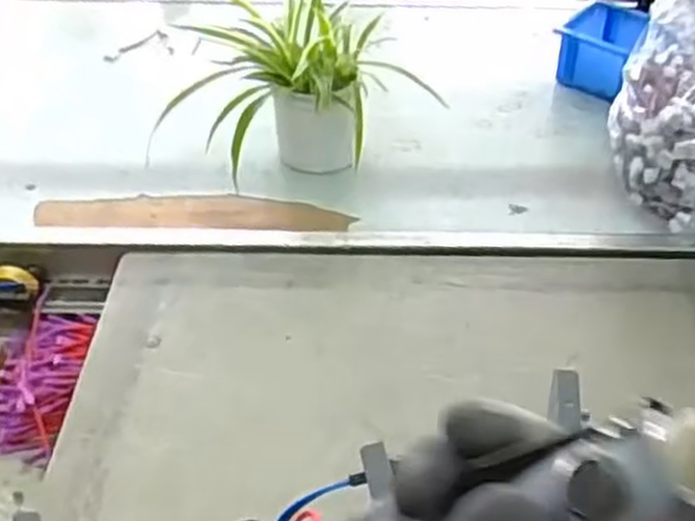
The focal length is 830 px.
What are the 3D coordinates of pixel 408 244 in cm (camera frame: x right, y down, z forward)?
(6.3, -1.4, 82.1)

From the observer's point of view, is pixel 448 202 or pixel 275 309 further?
pixel 448 202

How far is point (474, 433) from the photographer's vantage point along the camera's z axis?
0.914 ft

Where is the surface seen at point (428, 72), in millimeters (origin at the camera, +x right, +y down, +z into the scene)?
(108, -240, 1090)

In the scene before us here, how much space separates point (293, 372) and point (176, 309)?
13.3cm

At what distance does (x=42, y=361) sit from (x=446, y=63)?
2.041 feet

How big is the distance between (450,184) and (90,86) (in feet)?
1.634

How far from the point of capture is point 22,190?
0.911 meters

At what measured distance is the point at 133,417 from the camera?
692mm

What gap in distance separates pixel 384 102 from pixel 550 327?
1.319ft

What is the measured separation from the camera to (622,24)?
103.1 centimetres

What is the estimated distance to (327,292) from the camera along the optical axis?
781 millimetres

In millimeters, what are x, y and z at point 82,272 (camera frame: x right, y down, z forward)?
(-265, 15, 869)

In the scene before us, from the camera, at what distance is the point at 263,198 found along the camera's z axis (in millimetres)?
890

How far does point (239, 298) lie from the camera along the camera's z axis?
30.82 inches

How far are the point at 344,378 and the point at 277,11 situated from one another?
461 mm

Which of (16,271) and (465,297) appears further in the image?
(16,271)

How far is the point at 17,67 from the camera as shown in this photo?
113.3cm

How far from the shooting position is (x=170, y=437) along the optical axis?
0.676m
